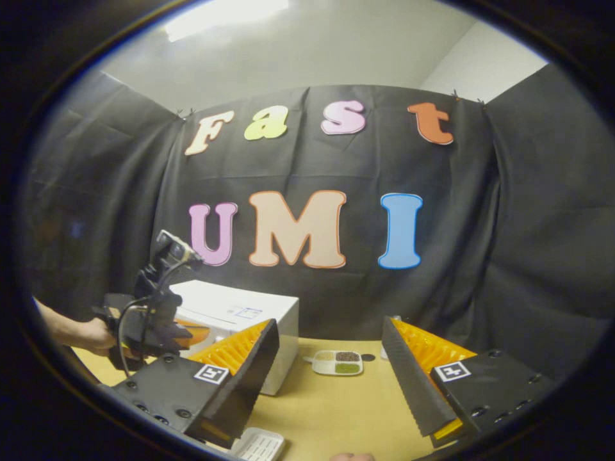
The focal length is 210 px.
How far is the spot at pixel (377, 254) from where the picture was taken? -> Approximately 681 millimeters.
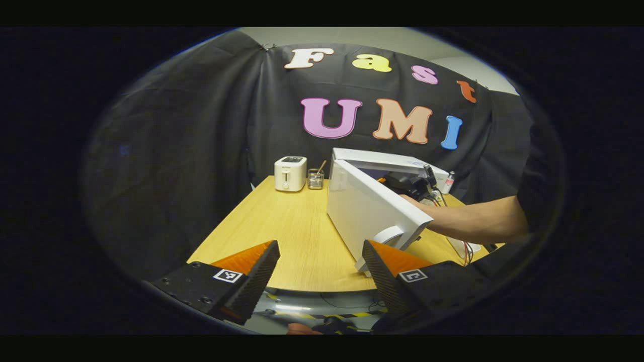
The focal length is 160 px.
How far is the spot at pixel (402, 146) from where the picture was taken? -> Approximately 786 millimeters.
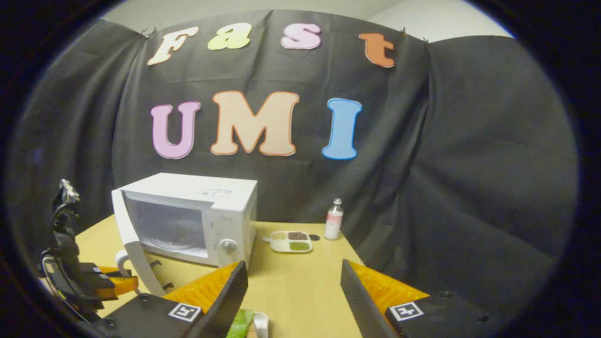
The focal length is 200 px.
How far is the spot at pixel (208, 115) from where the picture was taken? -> Approximately 726 millimeters.
